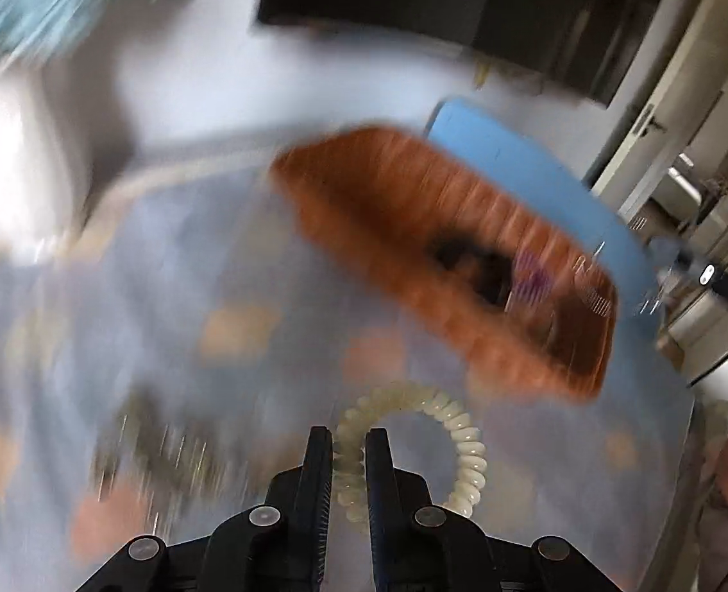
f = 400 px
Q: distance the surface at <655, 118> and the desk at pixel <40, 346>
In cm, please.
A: 195.7
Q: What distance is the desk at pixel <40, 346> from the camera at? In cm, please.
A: 19.7
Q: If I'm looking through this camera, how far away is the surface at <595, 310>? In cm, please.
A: 31.5
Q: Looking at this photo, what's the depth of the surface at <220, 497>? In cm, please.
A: 18.2
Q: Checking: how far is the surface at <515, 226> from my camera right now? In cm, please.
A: 37.2
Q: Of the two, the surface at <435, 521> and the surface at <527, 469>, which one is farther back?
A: surface at <527, 469>
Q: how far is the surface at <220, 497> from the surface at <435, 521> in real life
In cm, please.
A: 15.4
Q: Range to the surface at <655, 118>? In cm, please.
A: 122.3
